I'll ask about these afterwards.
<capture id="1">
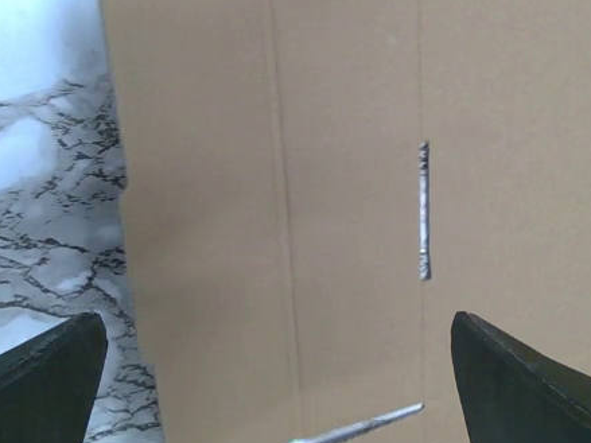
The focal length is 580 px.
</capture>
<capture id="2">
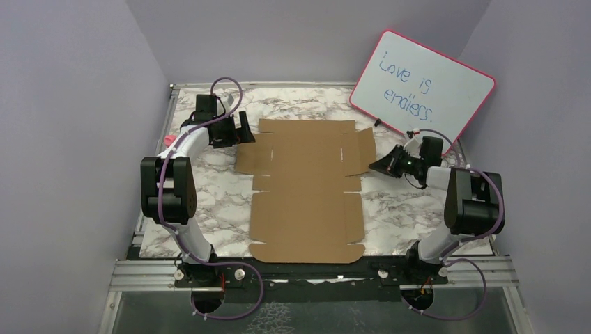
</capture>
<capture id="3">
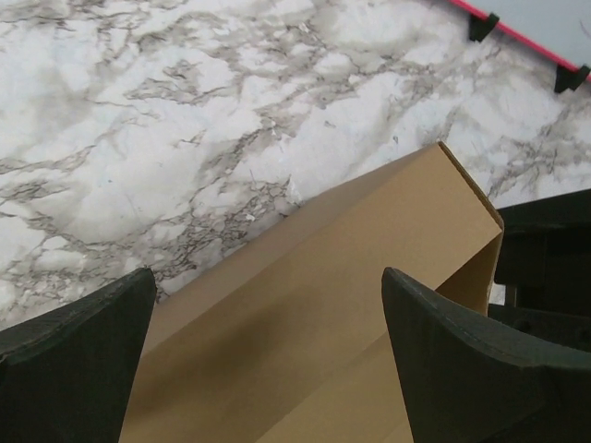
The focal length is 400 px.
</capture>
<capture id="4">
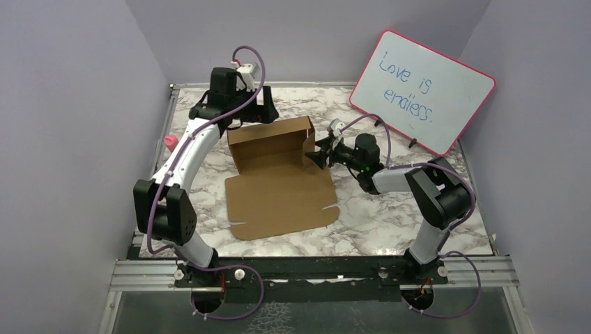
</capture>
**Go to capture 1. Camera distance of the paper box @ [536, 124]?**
262 mm

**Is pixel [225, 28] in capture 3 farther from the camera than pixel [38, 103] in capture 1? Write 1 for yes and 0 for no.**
1

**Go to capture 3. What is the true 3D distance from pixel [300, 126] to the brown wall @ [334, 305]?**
247 mm

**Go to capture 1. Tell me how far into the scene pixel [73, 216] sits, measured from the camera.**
194 mm

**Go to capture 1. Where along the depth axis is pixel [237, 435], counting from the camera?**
232 mm

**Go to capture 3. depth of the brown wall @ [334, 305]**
193 mm

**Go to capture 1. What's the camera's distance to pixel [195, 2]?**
197 mm

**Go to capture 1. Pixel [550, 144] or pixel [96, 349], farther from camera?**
pixel [550, 144]

